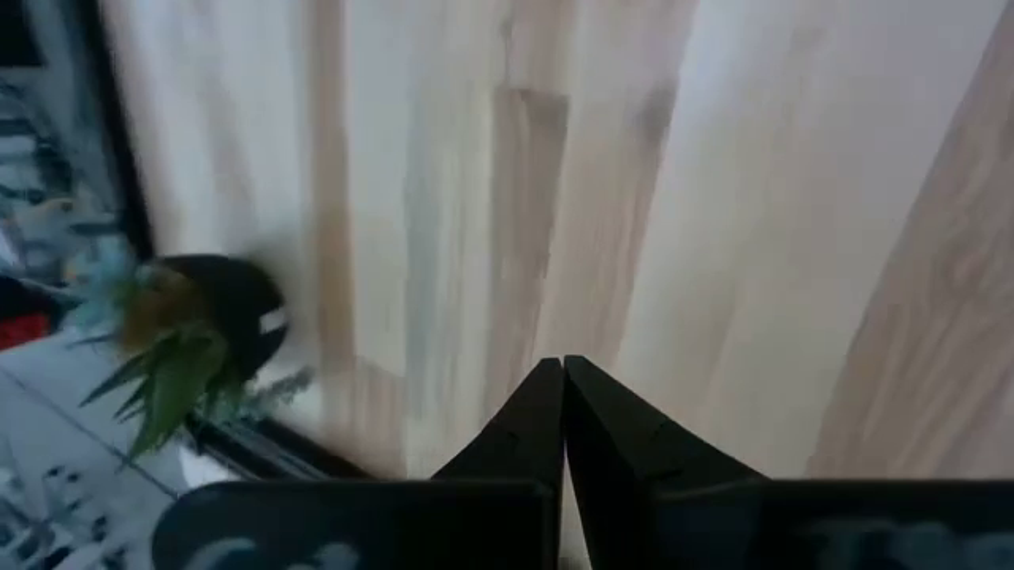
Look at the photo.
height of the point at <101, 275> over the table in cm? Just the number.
9.2
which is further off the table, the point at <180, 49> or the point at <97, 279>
point at <97, 279>
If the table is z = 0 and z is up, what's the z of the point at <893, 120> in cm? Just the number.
0.0
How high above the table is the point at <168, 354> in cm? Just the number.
9.0
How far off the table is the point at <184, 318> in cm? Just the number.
7.6
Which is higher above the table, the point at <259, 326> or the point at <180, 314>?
point at <180, 314>
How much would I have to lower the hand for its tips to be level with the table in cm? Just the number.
13.1
